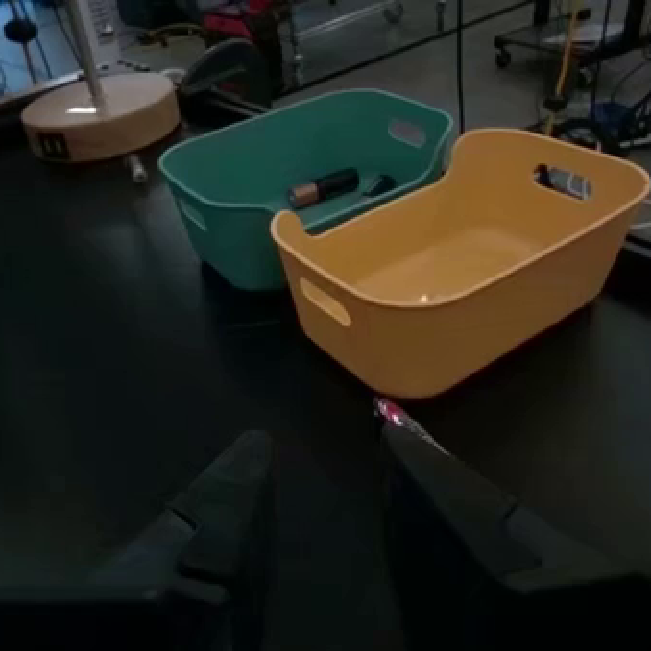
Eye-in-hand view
(1) Which half of the photo would a careless crop have to discard to lose the part of the yellow bin located at (456, 269), right or left?
Solution: Right
(2) If the robot shifts sideways to the camera's right, does it go toward or away from the yellow bin located at (456, 269)?
Solution: Toward
